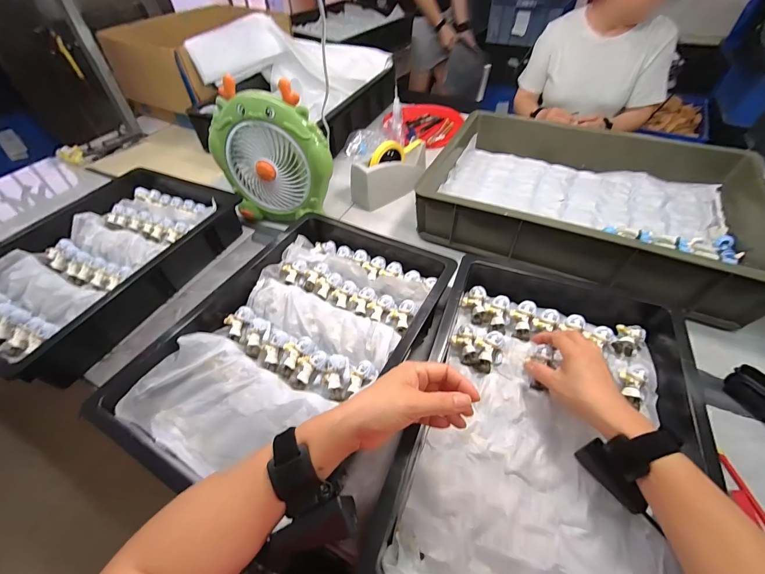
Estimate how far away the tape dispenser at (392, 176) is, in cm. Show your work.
Edges: (350, 192), (426, 151)
Actual span ≈ 20.3 cm
Span in the image = √((426 − 350)² + (192 − 151)²) = 86 px
Focal length ≈ 330 px
Depth = focal length × actual span ÷ span in the image = 330 × 20.3 ÷ 86 = 77.9 cm
